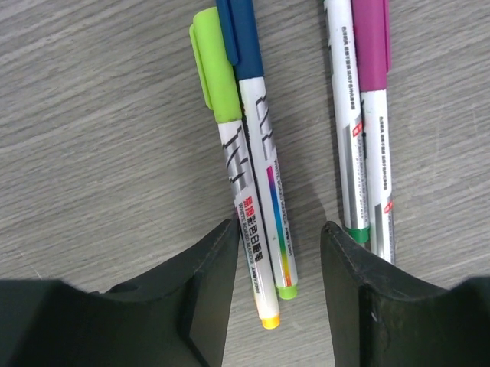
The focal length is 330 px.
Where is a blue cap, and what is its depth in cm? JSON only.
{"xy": [236, 18], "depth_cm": 12.0}
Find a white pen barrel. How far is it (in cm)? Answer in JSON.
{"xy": [230, 129], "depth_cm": 13.3}
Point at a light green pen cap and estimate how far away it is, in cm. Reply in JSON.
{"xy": [219, 88], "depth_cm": 12.7}
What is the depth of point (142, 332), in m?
0.053
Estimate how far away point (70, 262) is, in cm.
15.8
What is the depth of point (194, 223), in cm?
15.3
